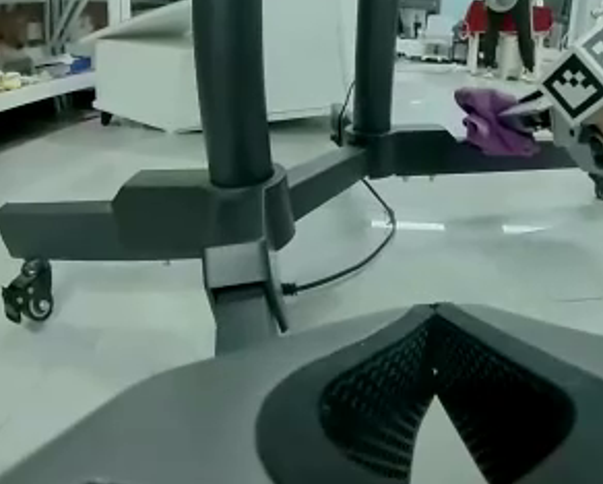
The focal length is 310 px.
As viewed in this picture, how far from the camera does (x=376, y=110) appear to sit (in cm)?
35.3

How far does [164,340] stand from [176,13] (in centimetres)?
90.5

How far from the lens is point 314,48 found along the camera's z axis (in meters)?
0.694

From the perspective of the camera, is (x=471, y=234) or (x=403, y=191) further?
(x=403, y=191)

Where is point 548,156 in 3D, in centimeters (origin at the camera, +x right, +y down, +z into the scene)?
(36.6, -11.6, 35.7)

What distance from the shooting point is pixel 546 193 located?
17.39 inches

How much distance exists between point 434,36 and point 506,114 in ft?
17.722

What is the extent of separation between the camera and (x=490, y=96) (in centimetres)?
33.8

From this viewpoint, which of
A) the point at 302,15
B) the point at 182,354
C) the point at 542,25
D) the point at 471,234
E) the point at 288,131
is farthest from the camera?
the point at 542,25

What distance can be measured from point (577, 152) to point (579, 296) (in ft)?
0.562

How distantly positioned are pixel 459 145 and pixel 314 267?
0.823ft

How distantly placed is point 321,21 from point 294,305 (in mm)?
662

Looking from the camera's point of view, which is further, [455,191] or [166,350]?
[455,191]

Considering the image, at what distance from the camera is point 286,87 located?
30.67 inches

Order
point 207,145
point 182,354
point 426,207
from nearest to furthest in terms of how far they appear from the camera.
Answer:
1. point 207,145
2. point 182,354
3. point 426,207

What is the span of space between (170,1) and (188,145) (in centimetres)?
173.1

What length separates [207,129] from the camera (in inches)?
9.17

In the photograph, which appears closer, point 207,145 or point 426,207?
point 207,145

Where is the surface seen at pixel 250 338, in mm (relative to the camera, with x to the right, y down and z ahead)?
(-25, 46, 163)

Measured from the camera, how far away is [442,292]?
1.038ft

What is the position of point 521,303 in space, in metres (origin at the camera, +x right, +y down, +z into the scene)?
(0.220, 0.077, 0.278)

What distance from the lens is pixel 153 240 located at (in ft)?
0.957

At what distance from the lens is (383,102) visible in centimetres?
34.8
